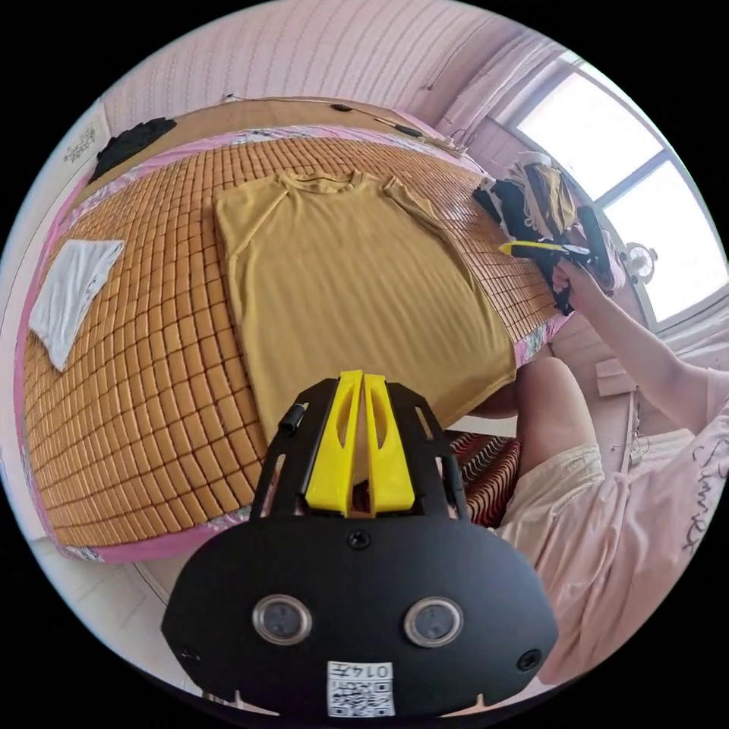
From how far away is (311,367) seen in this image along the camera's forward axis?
259mm

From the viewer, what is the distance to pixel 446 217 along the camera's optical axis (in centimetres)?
46.8

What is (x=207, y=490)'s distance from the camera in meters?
0.184

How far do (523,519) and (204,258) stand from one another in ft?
2.018

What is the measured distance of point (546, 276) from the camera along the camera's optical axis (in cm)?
61.2

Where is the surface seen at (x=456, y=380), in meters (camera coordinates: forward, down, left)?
(0.331, 0.012, -0.141)

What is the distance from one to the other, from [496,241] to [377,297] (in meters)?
0.551

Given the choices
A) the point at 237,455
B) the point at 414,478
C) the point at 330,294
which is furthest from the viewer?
the point at 330,294

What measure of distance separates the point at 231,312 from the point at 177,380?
4.42 inches

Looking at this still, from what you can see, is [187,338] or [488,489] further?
[488,489]

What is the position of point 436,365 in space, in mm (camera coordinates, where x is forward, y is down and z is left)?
(322, -11, -103)

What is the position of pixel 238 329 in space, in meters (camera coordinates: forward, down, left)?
(0.237, -0.054, 0.166)

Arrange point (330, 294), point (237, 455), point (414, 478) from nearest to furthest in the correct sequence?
point (414, 478) → point (237, 455) → point (330, 294)

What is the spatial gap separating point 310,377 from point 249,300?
0.437 feet

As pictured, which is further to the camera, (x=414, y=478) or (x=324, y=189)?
(x=324, y=189)

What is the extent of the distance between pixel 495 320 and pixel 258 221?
48.8 centimetres

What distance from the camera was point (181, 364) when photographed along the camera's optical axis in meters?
0.204

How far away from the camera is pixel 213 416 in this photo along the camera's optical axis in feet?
0.683

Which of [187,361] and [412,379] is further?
[412,379]

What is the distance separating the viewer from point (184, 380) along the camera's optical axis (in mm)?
203

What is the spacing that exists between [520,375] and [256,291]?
0.583 metres

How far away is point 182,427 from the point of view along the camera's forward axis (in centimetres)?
19.0

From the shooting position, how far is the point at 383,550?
0.043m
